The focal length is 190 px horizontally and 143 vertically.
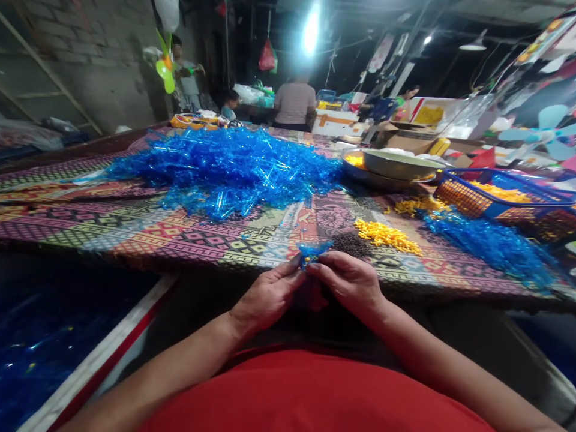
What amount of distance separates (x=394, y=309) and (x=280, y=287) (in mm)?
143

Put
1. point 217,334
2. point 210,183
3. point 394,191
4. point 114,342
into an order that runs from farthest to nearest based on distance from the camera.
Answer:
point 394,191 → point 210,183 → point 114,342 → point 217,334

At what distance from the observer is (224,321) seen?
8.94 inches

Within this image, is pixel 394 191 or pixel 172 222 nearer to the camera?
pixel 172 222

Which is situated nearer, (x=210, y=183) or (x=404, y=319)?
(x=404, y=319)

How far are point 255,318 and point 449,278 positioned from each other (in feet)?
1.33

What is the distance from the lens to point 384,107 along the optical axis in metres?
0.99

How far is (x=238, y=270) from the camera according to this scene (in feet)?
1.12

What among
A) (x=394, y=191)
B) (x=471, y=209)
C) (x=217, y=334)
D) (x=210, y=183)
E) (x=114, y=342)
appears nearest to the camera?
(x=217, y=334)

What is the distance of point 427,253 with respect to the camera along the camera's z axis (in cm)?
45.8

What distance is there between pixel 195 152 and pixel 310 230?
0.44 metres

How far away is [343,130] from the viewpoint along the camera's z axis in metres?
2.19

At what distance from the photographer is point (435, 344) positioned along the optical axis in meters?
0.23

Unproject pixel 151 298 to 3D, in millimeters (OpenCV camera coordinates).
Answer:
(-282, 225, 378)

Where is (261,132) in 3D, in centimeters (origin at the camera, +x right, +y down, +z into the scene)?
(-8.9, -36.7, 62.5)

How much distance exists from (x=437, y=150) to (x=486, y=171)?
20.18 inches

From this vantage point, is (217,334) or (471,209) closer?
(217,334)

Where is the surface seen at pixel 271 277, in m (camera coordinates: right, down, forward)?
(-0.023, 0.111, 0.259)

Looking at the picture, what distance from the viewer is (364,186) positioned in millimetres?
732

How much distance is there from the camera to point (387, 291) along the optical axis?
39.4 centimetres

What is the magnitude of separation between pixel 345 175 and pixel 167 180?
60.4 centimetres

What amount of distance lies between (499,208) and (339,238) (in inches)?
18.47

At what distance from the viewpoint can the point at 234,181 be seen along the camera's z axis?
21.88 inches
